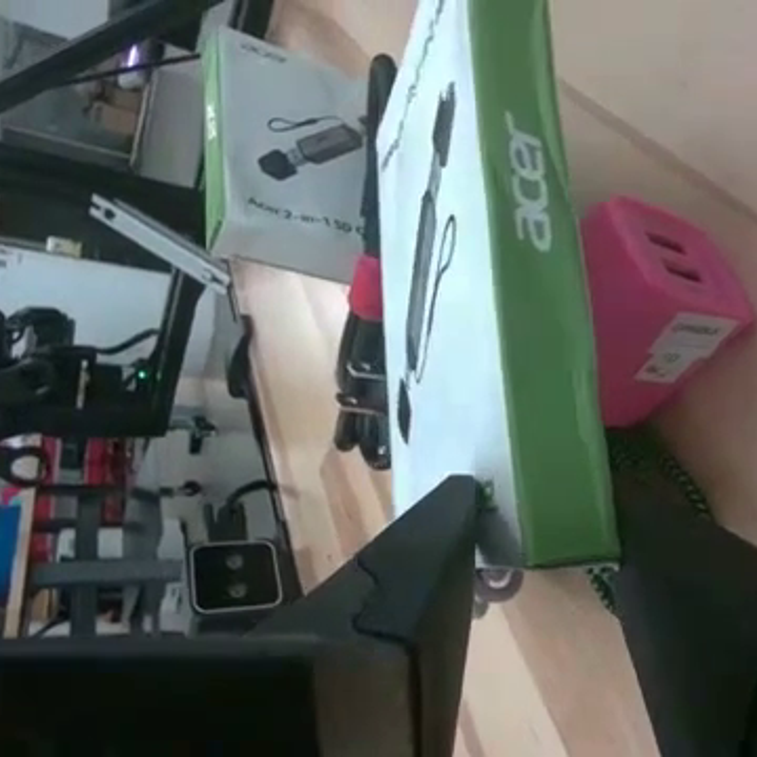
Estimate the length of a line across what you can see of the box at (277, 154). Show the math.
Real size ≈ 5.6 cm
Edge pixels: (206, 153), (361, 157)
Apparent size = √((361 - 206)² + (157 - 153)²) = 155 px
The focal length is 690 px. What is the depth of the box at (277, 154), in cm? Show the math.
Distance = focal length × real size / apparent size = 690 × 5.6 / 155 = 24.9 cm
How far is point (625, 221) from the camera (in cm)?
13.7
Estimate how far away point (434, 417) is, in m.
0.13
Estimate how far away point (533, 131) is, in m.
0.11
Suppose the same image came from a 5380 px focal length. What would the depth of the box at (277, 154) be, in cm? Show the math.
Distance = focal length × real size / apparent size = 5380 × 5.6 / 155 = 194.4 cm
